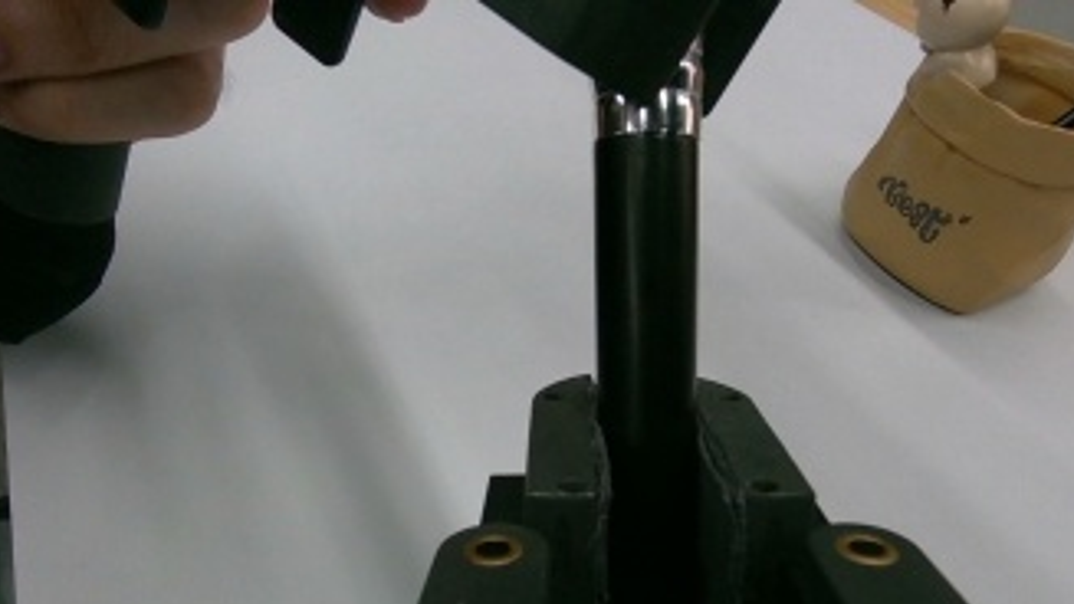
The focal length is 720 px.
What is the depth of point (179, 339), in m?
0.242
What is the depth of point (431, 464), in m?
0.216
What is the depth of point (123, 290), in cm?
25.6
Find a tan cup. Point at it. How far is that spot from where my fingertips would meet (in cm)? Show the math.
Where the fingertips would meet: pixel (630, 434), depth ≈ 11.2 cm
Tan cup: pixel (977, 185), depth ≈ 24.2 cm
Forward = object depth - fingertip depth = 24.2 - 11.2 = 13.0 cm
Right of the fingertips ≈ 12.9 cm
Down from the fingertips ≈ -7.7 cm
Distance = sqrt(forward^2 + right^2 + down^2) = sqrt(13.0^2 + 12.9^2 + (-7.7)^2) = 19.9 cm
